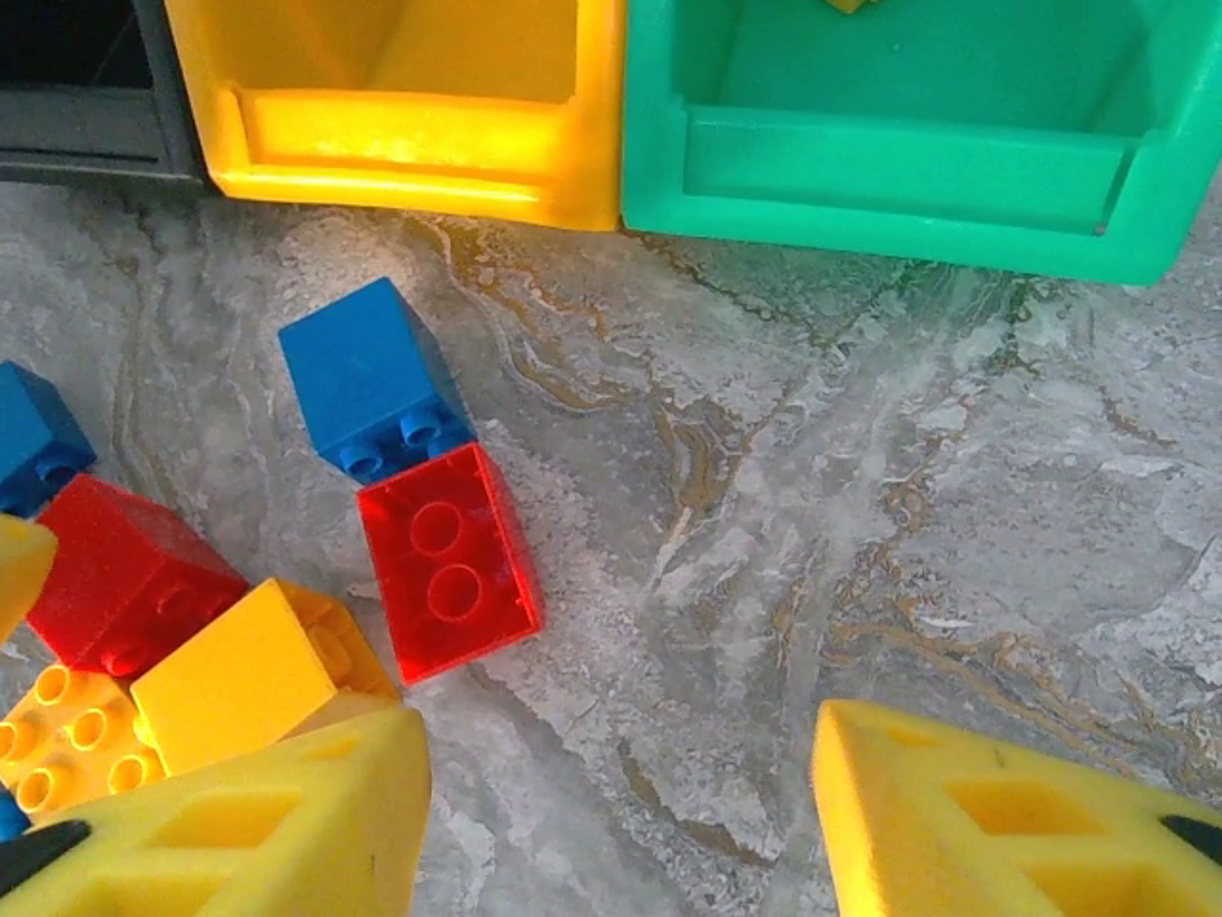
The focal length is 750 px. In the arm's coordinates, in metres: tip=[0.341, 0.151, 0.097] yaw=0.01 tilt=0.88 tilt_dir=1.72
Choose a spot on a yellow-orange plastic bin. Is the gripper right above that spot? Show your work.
Yellow-orange plastic bin: pixel (447, 106)
Going straight down, the gripper lands at: (685, 764)
Gap right in the image ≈ -0.044 m
Gap up in the image ≈ 0.151 m
Image right, in the arm's axes = (cos(yaw), sin(yaw)) = (cos(0.01), sin(0.01)) = (1.000, 0.010)
Image up, in the arm's axes = (-sin(yaw), cos(yaw)) = (-0.010, 1.000)
Move = gap right · image right + gap up · image up = -0.044 · (1.000, 0.010) + 0.151 · (-0.010, 1.000) = (-0.046, 0.151) m
Goal = tip + move = (0.341, 0.151) + (-0.046, 0.151) = (0.295, 0.302) m
Distance to move = √((-0.046)² + 0.151²) = 0.158 m
Lined up (within 0.02 m)? 0.158 ≥ 0.02, so no
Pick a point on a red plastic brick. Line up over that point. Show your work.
Red plastic brick: pixel (451, 562)
Going straight down, the gripper lands at: (685, 764)
Gap right in the image ≈ -0.049 m
Gap up in the image ≈ 0.043 m
Image right, in the arm's axes = (cos(yaw), sin(yaw)) = (cos(0.01), sin(0.01)) = (1.000, 0.010)
Image up, in the arm's axes = (-sin(yaw), cos(yaw)) = (-0.010, 1.000)
Move = gap right · image right + gap up · image up = -0.049 · (1.000, 0.010) + 0.043 · (-0.010, 1.000) = (-0.049, 0.043) m
Goal = tip + move = (0.341, 0.151) + (-0.049, 0.043) = (0.292, 0.194) m
Distance to move = √((-0.049)² + 0.043²) = 0.065 m
Already lined up (within 0.02 m)? 0.065 ≥ 0.02, so no
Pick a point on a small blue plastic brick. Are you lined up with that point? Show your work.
Small blue plastic brick: pixel (379, 400)
Going straight down, the gripper lands at: (685, 764)
Gap right in the image ≈ -0.063 m
Gap up in the image ≈ 0.081 m
Image right, in the arm's axes = (cos(yaw), sin(yaw)) = (cos(0.01), sin(0.01)) = (1.000, 0.010)
Image up, in the arm's axes = (-sin(yaw), cos(yaw)) = (-0.010, 1.000)
Move = gap right · image right + gap up · image up = -0.063 · (1.000, 0.010) + 0.081 · (-0.010, 1.000) = (-0.064, 0.080) m
Goal = tip + move = (0.341, 0.151) + (-0.064, 0.080) = (0.277, 0.231) m
Distance to move = √((-0.064)² + 0.080²) = 0.102 m
Lined up (within 0.02 m)? 0.102 ≥ 0.02, so no
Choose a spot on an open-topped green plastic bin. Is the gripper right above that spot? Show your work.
Open-topped green plastic bin: pixel (1020, 134)
Going straight down, the gripper lands at: (685, 764)
Gap right in the image ≈ 0.083 m
Gap up in the image ≈ 0.118 m
Image right, in the arm's axes = (cos(yaw), sin(yaw)) = (cos(0.01), sin(0.01)) = (1.000, 0.010)
Image up, in the arm's axes = (-sin(yaw), cos(yaw)) = (-0.010, 1.000)
Move = gap right · image right + gap up · image up = 0.083 · (1.000, 0.010) + 0.118 · (-0.010, 1.000) = (0.082, 0.119) m
Goal = tip + move = (0.341, 0.151) + (0.082, 0.119) = (0.423, 0.270) m
Distance to move = √(0.082² + 0.119²) = 0.145 m
Lined up (within 0.02 m)? 0.145 ≥ 0.02, so no
